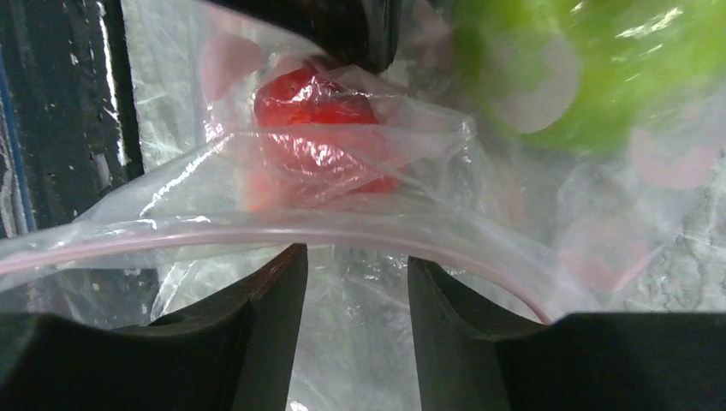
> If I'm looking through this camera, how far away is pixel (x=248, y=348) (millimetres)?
74 millimetres.
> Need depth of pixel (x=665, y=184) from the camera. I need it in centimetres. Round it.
15 centimetres.
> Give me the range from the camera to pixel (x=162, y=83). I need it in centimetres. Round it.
18 centimetres.
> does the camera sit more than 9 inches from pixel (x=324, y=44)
No.
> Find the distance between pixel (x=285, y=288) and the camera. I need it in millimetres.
105 millimetres.
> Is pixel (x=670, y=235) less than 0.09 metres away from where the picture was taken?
No.
